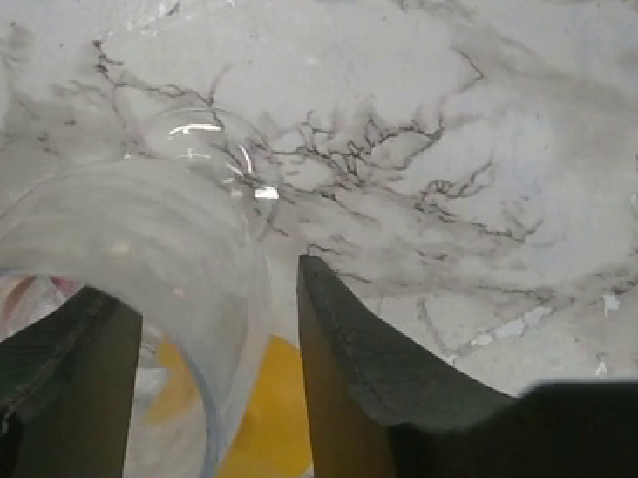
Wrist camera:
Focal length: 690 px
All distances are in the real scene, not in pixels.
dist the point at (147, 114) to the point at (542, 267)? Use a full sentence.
The vector from the point at (147, 114) to the point at (542, 267) has a length of 0.176 m.
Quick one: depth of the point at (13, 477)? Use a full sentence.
The point at (13, 477) sits 0.064 m from the camera.
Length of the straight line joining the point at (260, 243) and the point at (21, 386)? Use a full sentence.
The real-world distance between the point at (260, 243) and the point at (21, 386) is approximately 0.212 m.
